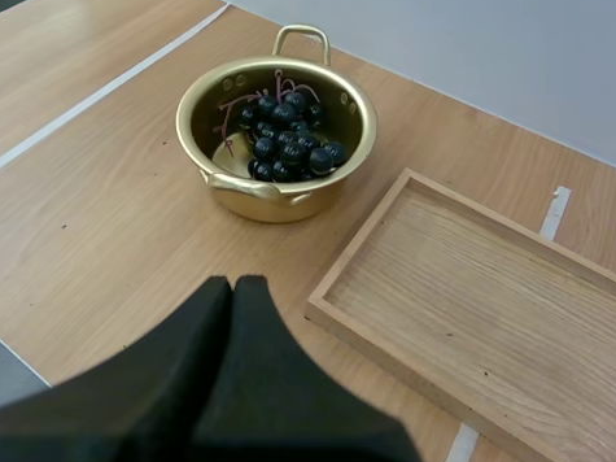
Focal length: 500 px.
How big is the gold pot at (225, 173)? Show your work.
True span ≈ 15.8 cm
Opposite edges: (236, 61), (328, 205)
Apparent span = √((328 − 236)² + (205 − 61)²) = 171 px
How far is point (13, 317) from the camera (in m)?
0.363
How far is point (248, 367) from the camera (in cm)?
7.3
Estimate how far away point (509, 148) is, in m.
0.504
